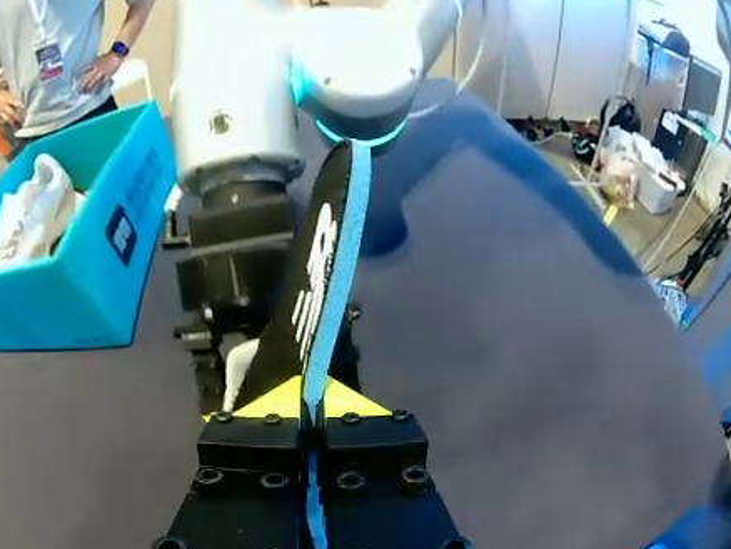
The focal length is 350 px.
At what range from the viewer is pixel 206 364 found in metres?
0.234

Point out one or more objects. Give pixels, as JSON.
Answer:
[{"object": "blue insole", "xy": [327, 269]}]

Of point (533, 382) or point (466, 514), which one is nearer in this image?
point (466, 514)

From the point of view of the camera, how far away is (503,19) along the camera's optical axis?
61.48 inches

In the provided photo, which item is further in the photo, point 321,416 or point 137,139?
point 137,139

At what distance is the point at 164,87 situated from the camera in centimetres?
175.1

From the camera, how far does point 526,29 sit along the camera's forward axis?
5.447ft

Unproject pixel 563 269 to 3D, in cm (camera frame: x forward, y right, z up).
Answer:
(38.6, 24.5, 0.1)

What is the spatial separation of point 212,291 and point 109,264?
0.748 ft

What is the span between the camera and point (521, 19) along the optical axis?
1605 millimetres

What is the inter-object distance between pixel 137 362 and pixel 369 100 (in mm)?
333

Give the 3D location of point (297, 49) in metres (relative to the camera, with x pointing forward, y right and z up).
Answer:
(0.227, -0.047, 0.172)

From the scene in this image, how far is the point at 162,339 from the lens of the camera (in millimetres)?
324

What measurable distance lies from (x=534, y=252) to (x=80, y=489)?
56.0 cm

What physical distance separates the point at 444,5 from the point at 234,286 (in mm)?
385

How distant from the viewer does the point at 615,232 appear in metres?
0.427

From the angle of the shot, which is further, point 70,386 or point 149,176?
point 149,176

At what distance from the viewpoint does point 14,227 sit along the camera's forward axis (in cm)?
29.8
